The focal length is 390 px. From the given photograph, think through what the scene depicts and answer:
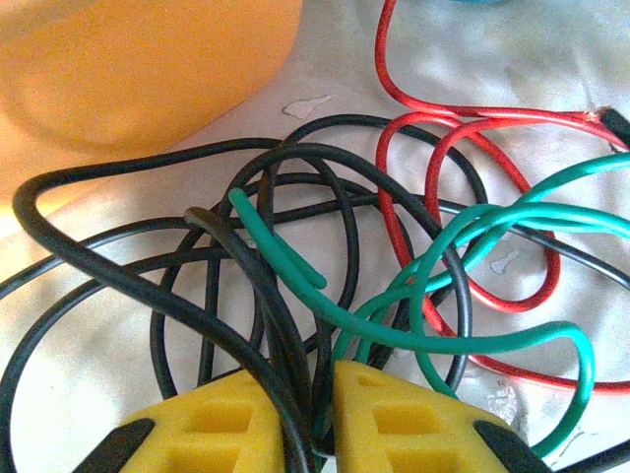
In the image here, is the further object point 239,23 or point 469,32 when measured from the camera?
point 469,32

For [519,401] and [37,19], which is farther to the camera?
[519,401]

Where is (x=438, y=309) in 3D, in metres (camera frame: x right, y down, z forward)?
(0.036, 0.019, 0.107)

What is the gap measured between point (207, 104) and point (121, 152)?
2.7cm

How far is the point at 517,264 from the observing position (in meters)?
0.112

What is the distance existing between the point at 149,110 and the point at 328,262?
0.201ft

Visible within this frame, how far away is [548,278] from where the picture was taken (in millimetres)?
110

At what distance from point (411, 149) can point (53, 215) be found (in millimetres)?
108

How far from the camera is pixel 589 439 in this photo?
99 millimetres

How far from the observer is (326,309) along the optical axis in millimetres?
63

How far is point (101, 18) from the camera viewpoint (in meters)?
0.068

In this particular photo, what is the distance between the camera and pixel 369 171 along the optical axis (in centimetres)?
9.6

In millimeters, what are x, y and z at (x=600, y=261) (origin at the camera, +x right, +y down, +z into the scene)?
(84, 6, 110)

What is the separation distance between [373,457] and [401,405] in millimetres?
17

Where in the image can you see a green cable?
[472,340]

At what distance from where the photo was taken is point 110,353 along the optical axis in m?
0.099

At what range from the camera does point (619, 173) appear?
0.406 ft

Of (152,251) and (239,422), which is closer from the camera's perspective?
(239,422)
